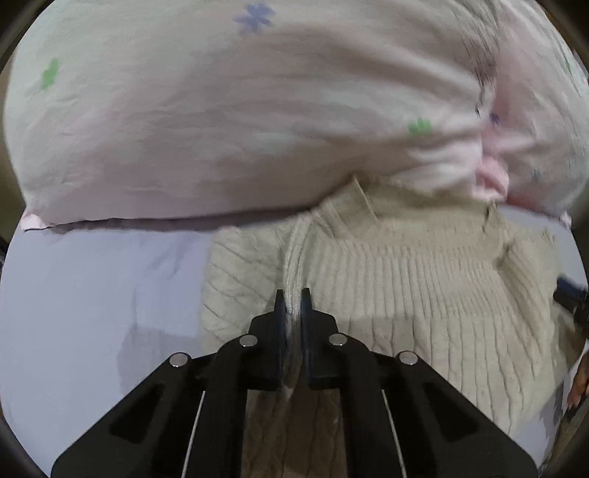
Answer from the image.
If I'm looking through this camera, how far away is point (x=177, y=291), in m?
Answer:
0.129 m.
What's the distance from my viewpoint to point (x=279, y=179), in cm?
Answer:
13.4 cm.
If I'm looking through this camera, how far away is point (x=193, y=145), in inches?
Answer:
4.0 in.
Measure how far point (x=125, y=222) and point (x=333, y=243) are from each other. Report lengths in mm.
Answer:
162 mm.
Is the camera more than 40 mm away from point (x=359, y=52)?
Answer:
Yes.
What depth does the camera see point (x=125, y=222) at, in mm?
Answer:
147 mm.
